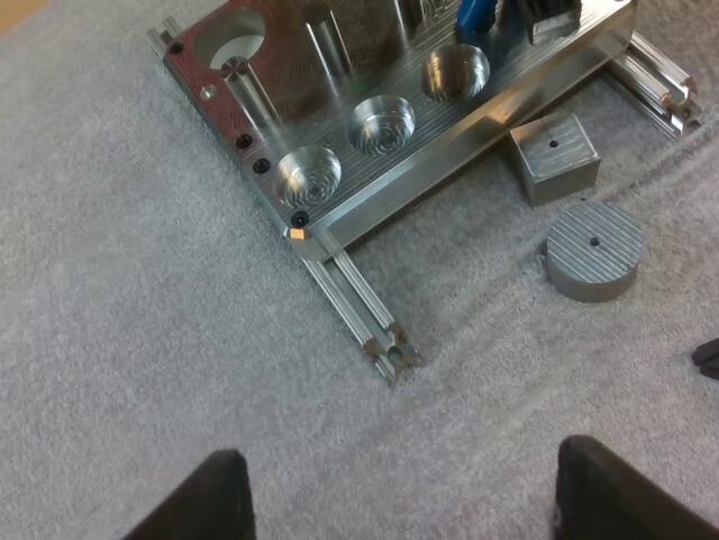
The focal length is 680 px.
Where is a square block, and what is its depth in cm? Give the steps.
Location: (553, 158)
Endpoints: (541, 120), (569, 193)
Span in pixels = √((569 - 541)² + (193 - 120)²) = 78 px
Real span ≈ 4.6 cm
Depth = focal length · real span / span in pixels = 680 · 4.6 / 78 = 40.1 cm
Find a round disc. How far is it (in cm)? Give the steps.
Location: (594, 251)
Endpoints: (577, 299), (606, 203)
Span in pixels = √((606 - 577)² + (299 - 203)²) = 100 px
Real span ≈ 5.5 cm
Depth = focal length · real span / span in pixels = 680 · 5.5 / 100 = 37.4 cm
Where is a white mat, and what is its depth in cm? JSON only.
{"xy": [136, 339], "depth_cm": 44.2}
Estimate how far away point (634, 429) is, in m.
0.357
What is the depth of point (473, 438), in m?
0.373
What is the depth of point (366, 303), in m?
0.392
